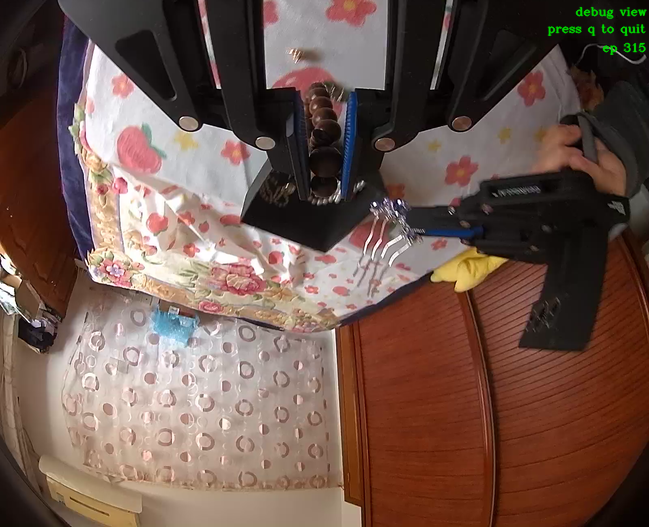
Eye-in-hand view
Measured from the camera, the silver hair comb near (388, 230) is 40.4 cm away.
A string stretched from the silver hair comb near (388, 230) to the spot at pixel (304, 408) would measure 203.6 cm.
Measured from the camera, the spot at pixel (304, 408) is 186.9 cm away.
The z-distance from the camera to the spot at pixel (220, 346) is 180.1 cm.
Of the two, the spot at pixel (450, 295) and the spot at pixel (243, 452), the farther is the spot at pixel (243, 452).
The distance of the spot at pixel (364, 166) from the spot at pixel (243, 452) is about 213.2 cm.
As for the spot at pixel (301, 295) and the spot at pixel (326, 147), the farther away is the spot at pixel (301, 295).
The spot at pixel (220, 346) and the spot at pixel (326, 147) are 205.8 cm apart.
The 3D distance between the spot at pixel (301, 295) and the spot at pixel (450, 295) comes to 67.9 cm.
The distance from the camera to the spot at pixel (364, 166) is 9.4 cm.
